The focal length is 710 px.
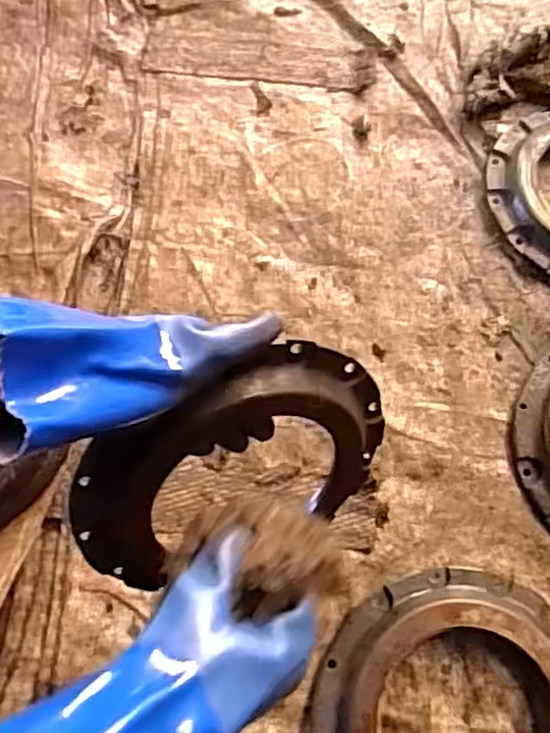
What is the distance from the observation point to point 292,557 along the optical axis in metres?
0.415

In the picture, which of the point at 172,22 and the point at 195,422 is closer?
the point at 195,422

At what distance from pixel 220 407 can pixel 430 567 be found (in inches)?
11.20

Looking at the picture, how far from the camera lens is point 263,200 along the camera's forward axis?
2.528ft

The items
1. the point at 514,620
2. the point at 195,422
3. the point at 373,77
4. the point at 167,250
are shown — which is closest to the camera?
the point at 195,422

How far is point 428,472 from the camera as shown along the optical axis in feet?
2.196

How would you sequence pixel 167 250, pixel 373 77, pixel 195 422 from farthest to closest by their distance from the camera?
pixel 373 77 → pixel 167 250 → pixel 195 422

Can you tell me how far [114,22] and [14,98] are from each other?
0.152 metres

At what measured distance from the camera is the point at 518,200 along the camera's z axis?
74.6cm

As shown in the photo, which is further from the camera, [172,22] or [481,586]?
[172,22]

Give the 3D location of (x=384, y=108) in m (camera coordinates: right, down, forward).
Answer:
(0.128, -0.301, 0.811)

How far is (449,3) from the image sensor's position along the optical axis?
2.838 ft

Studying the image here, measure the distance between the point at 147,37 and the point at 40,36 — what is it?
12.3cm

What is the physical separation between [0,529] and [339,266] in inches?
16.12

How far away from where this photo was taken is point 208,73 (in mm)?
823

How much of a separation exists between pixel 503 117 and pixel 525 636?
0.564 meters

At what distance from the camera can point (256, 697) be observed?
385 mm

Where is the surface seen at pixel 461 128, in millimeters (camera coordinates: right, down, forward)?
(218, -276, 805)

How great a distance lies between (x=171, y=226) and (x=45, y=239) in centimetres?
12.8

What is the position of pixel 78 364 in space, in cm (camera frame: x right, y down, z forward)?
(-10.3, -0.1, 38.2)

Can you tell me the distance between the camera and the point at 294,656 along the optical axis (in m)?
0.402

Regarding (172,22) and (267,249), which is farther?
(172,22)

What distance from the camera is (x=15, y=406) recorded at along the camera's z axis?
353 millimetres
